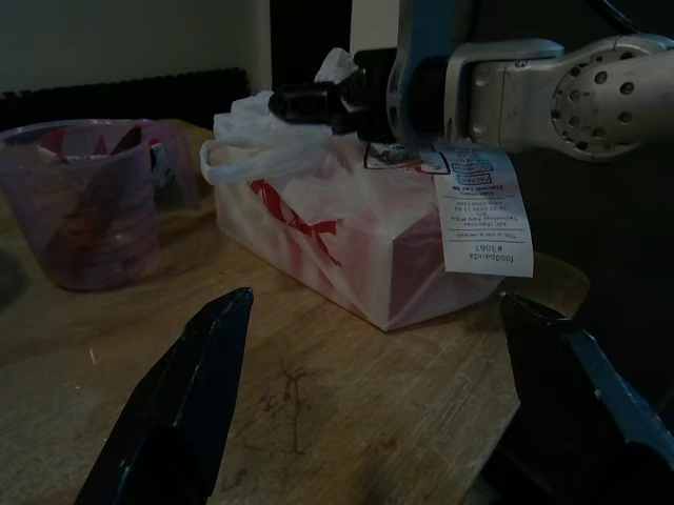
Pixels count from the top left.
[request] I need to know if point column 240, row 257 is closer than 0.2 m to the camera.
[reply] No
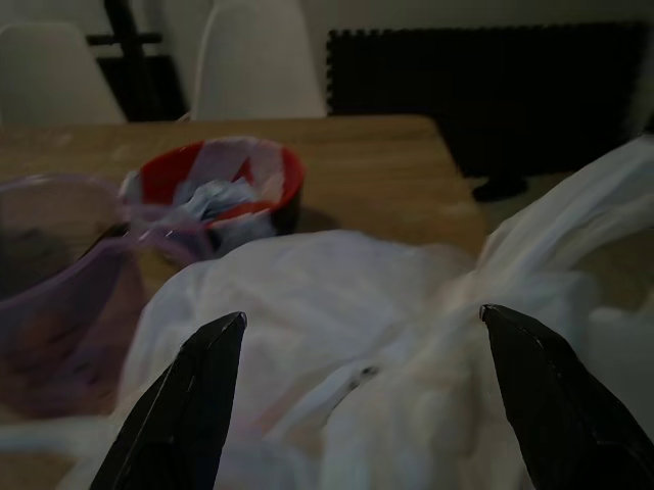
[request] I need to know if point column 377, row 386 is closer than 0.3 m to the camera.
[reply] Yes
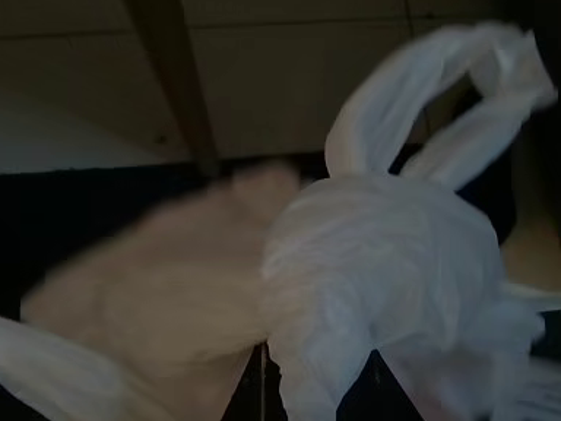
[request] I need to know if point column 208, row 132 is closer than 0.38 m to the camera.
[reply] No
